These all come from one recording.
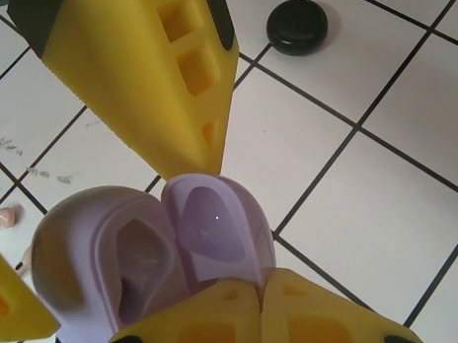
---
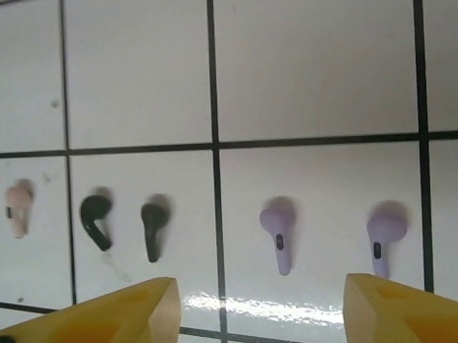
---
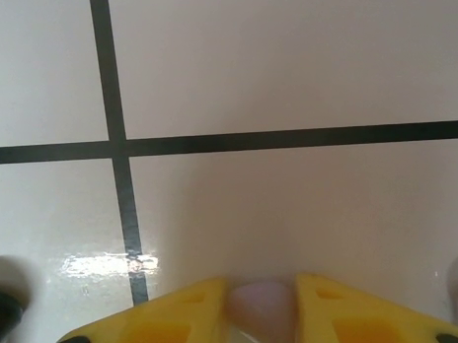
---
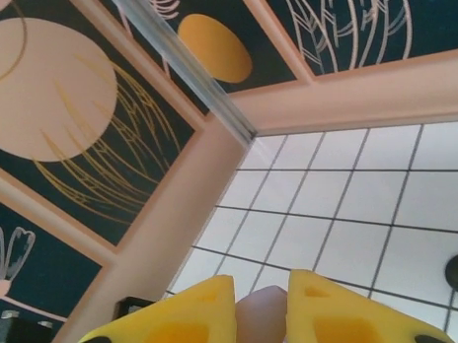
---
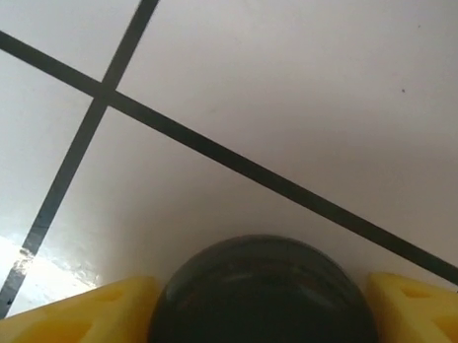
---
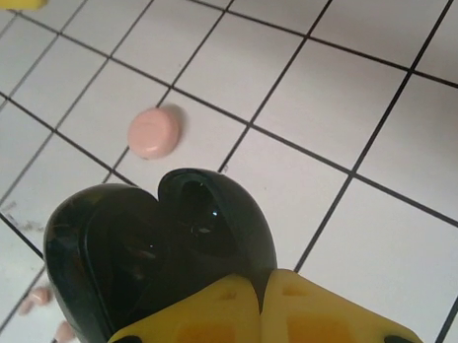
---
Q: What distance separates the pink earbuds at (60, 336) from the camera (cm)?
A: 33.4
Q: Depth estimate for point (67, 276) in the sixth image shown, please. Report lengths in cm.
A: 8.6
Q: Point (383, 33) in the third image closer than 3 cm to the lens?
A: nope
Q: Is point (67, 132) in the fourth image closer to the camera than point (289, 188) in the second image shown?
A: nope
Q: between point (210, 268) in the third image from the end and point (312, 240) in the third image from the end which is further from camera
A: point (210, 268) in the third image from the end
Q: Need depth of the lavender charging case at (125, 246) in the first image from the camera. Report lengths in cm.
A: 8.0
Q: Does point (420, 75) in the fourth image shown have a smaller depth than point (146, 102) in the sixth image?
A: nope
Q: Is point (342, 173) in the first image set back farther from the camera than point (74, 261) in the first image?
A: yep
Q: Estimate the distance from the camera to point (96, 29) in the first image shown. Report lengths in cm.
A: 8.5
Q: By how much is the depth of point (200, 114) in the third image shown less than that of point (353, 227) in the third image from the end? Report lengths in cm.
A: 51.3
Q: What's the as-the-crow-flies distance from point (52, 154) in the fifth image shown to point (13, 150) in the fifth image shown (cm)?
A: 1.0
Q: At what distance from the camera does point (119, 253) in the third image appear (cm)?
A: 9.6
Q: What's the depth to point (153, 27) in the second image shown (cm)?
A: 21.4
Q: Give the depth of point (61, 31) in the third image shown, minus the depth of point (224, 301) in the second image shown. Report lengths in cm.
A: -12.4
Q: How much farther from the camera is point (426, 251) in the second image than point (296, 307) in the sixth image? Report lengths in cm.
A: 9.3
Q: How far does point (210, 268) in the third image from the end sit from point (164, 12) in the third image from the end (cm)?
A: 51.9
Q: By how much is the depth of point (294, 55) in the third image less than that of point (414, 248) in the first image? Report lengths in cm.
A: 17.1
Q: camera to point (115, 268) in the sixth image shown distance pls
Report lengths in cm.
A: 8.5
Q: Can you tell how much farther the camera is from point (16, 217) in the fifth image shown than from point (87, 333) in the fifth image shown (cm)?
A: 3.0
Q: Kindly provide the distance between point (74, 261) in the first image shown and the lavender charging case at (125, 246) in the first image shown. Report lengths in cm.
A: 1.0
